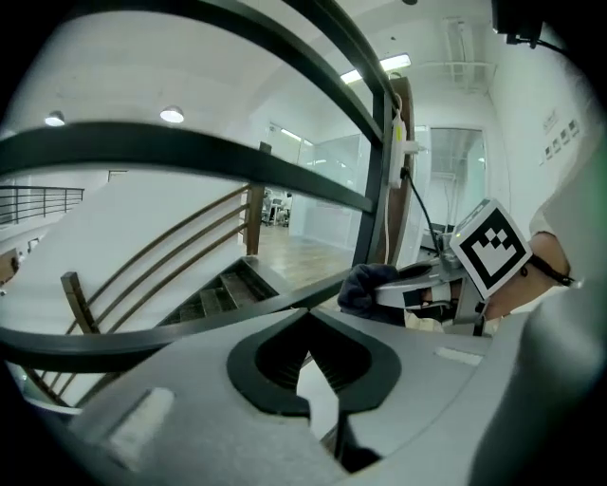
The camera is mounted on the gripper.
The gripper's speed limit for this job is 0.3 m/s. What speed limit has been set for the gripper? The gripper's speed limit is 0.3 m/s.
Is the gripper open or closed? The gripper looks open, with a gap between its black jaws.
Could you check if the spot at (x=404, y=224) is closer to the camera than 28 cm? no
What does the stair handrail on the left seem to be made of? Brown wood, by the look of it
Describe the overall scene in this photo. A wide fisheye view shows a bright indoor space with white walls, dark metal railings and a staircase going down beside a wooden handrail. Black jaws are at the bottom of the view, and at the right is a person with a device carrying a black-and-white square marker. Glass partitions and ceiling lights are visible in the background.
